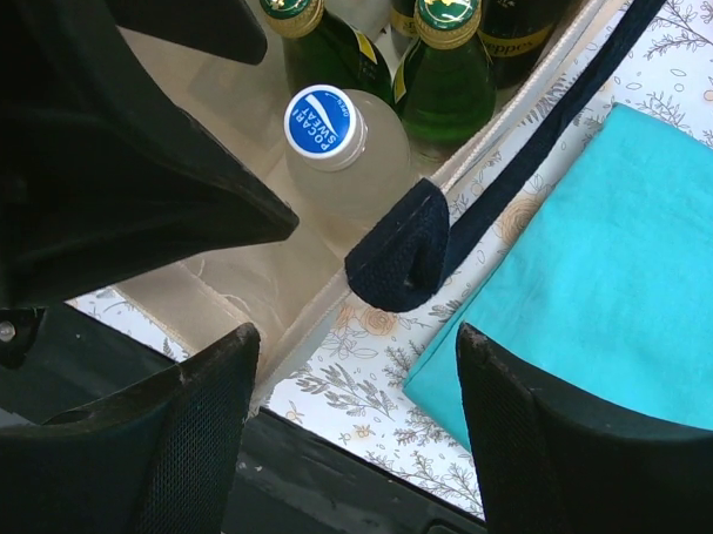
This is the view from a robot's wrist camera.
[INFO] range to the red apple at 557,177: can't see any red apple
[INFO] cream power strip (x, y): not in the image
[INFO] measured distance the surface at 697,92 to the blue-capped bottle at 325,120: 0.323 m
